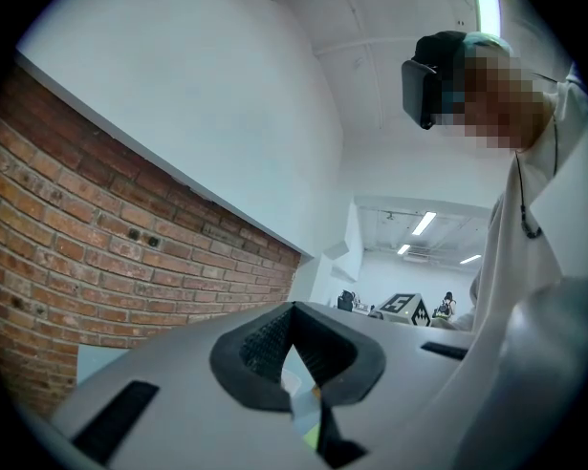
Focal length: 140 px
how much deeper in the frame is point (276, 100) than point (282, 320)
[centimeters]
Compared with point (282, 320), point (276, 100) is farther from the lens by 49.7 cm.
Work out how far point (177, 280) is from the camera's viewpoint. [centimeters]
From where the picture was taken, point (177, 280) is about 46.3 cm away.
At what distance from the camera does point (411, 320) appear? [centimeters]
The camera's distance to point (411, 320) comes out to 15.6 cm.
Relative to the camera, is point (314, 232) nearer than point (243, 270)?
No.
